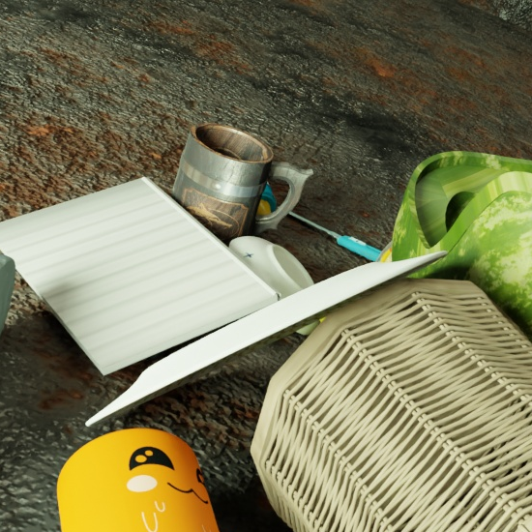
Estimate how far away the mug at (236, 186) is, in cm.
79.7
